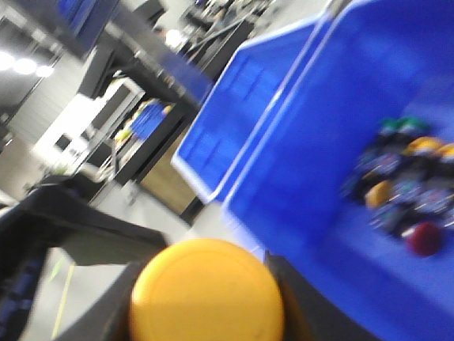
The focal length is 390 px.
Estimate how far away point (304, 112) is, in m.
0.528
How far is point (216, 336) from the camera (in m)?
0.089
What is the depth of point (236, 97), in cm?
95.9
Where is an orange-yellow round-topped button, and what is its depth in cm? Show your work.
Pixel: (206, 316)
Edge pixels: (130, 309), (283, 309)
Span in pixels = 283 - 130 = 153 px
True span ~ 3.6 cm
Depth = focal length * true span / span in pixels = 390 * 3.6 / 153 = 9.2 cm
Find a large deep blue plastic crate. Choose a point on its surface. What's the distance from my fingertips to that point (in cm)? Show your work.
Where the fingertips would meet: pixel (208, 287), depth ~ 11.7 cm
Large deep blue plastic crate: pixel (225, 130), depth ~ 97.3 cm
Ahead = object depth - fingertip depth = 97.3 - 11.7 = 85.6 cm
Right of the fingertips ~ 6.3 cm
Down from the fingertips ~ -15.9 cm
Straight-line distance = sqrt(ahead**2 + right**2 + down**2) = sqrt(85.6**2 + 6.3**2 + (-15.9)**2) = 87.3 cm
